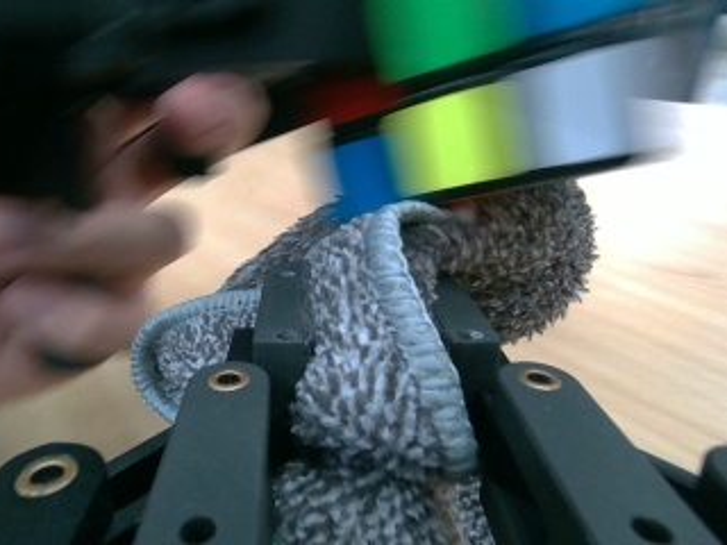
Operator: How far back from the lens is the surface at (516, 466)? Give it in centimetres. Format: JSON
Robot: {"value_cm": 6.9}
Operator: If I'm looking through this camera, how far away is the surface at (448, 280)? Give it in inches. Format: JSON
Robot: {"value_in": 3.9}
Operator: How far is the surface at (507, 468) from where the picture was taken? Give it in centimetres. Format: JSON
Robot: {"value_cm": 7.1}
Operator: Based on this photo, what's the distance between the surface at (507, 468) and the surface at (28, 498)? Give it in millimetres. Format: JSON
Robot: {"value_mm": 60}
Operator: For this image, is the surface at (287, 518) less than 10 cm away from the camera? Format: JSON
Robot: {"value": true}
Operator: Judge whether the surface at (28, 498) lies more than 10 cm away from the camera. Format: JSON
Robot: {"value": false}
